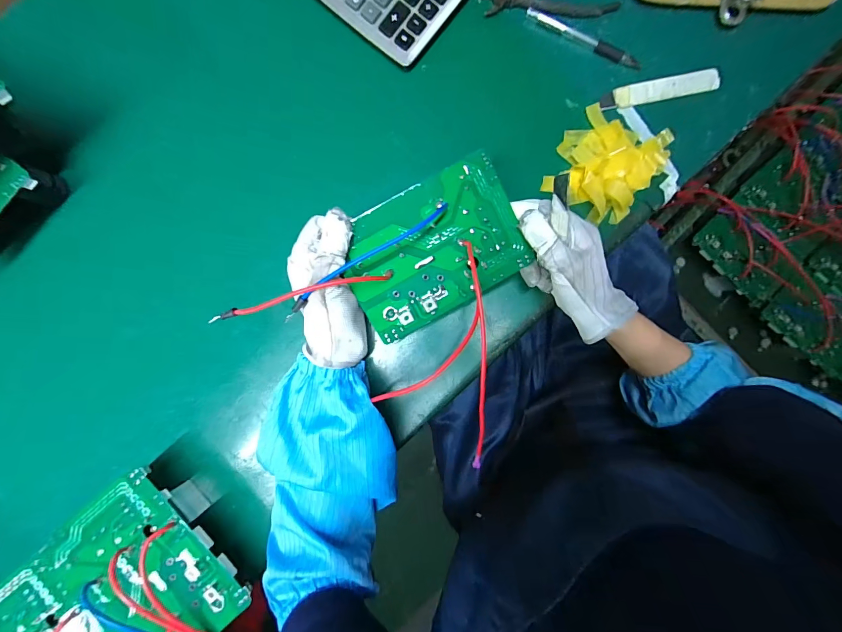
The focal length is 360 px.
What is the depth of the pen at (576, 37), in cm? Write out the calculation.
Opposite edges: (526, 10), (639, 67)
Actual span parallel to the image plane ≈ 13.4 cm
Span in the image = √((639 − 526)² + (67 − 10)²) = 127 px
Depth = focal length × actual span / span in the image = 360 × 13.4 / 127 = 38.0 cm
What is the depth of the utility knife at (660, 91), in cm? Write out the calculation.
Opposite edges: (600, 101), (720, 78)
Actual span parallel to the image plane ≈ 13.0 cm
Span in the image = √((720 − 600)² + (101 − 78)²) = 122 px
Depth = focal length × actual span / span in the image = 360 × 13.0 / 122 = 38.4 cm
